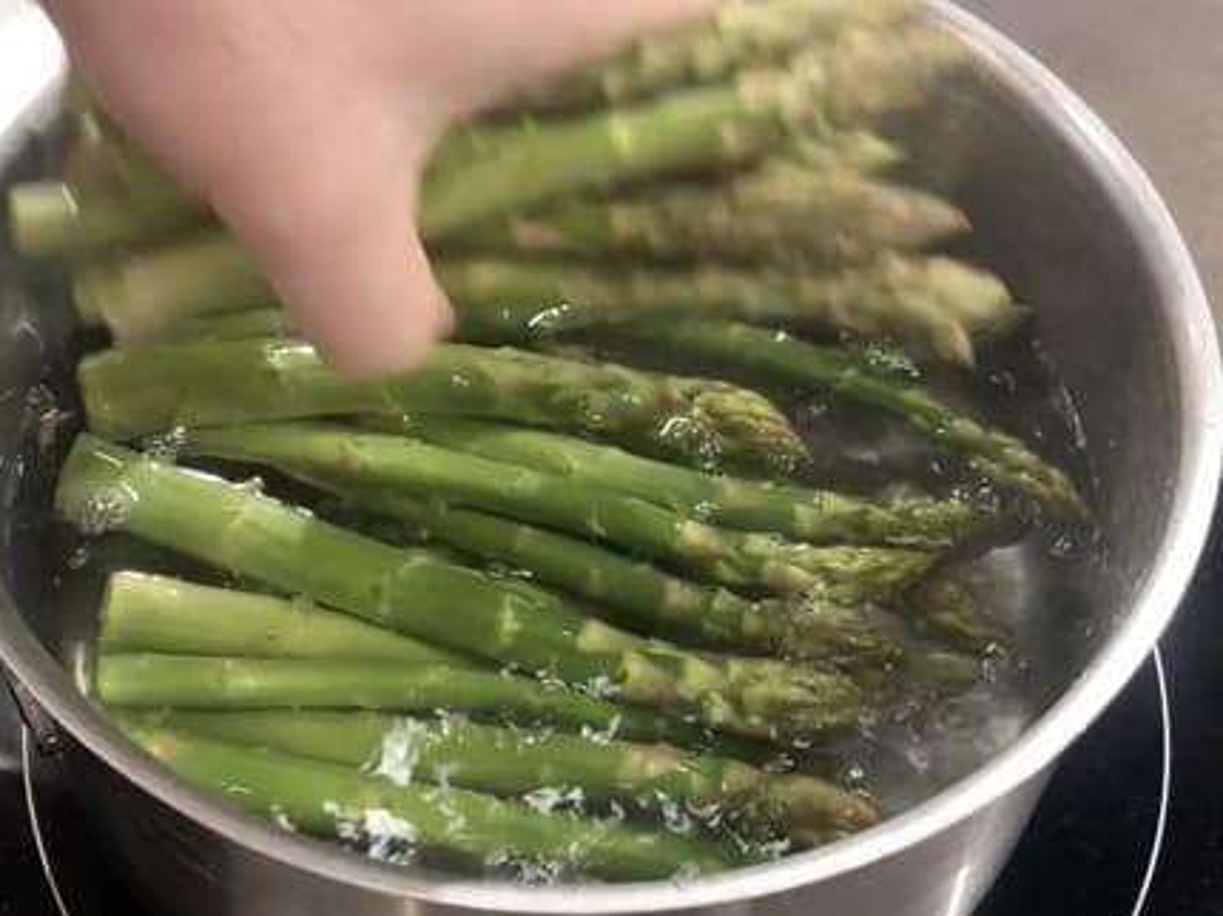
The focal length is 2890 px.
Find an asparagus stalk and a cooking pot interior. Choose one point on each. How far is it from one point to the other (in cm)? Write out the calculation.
Asparagus stalk: at (595, 291), depth: about 45.6 cm
Cooking pot interior: at (1042, 385), depth: about 48.9 cm
Difference in the image plane: about 7.7 cm
Depth difference = 48.9 - 45.6 = 3.3 cm
Straight-line distance = sqrt(difference in the image plane^2 + depth difference^2) = sqrt(7.7^2 + 3.3^2) = 8.4 cm
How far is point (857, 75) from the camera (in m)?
0.42
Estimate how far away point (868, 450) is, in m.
0.48
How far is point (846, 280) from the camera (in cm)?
46.6
